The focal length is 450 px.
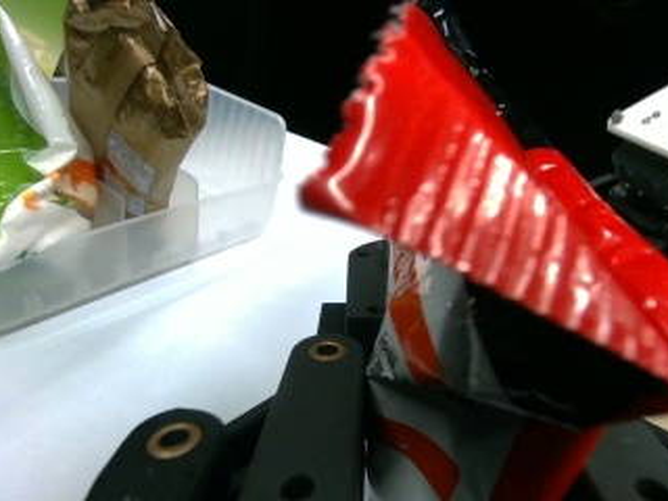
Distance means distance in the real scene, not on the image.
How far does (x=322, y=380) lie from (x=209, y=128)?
383 mm

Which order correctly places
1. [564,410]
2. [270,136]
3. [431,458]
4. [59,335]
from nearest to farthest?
1. [564,410]
2. [431,458]
3. [59,335]
4. [270,136]

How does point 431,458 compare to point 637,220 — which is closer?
point 431,458

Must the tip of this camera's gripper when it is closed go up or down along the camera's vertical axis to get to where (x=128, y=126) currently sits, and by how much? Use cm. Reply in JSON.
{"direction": "up", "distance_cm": 7.0}

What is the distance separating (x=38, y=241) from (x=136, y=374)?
8.1 centimetres

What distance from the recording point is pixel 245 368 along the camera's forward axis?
10.22 inches

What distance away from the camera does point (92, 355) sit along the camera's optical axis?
9.83 inches

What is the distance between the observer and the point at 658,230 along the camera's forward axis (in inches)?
9.86

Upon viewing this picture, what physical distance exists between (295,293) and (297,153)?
27.7 centimetres

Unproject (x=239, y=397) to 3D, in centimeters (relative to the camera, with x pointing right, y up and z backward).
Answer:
(-4.9, -7.7, -24.3)

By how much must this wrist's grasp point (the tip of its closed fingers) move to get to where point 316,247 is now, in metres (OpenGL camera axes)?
(-0.033, 0.010, -0.273)

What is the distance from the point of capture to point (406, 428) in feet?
0.236

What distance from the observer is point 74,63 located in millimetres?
231

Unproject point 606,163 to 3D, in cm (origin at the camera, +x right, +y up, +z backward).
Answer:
(70.2, 22.4, -111.1)

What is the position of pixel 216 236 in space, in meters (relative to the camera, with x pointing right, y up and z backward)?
(-0.085, 0.010, -0.338)

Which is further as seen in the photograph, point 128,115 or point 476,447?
point 128,115

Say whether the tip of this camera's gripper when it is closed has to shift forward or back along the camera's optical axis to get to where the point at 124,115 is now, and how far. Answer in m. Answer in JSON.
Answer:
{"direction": "forward", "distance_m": 0.119}

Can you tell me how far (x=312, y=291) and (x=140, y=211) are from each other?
0.407ft

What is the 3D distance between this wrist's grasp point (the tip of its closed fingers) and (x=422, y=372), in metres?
0.048

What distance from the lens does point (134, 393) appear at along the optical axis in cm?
23.4

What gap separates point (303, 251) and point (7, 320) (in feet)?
0.644

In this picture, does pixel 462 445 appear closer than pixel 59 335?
Yes

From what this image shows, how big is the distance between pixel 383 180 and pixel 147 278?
295 millimetres

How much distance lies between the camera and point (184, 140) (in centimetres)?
23.5

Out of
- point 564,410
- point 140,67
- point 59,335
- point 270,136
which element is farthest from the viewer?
point 270,136

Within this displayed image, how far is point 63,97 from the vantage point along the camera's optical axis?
339 mm

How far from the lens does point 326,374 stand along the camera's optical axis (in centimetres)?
7.5
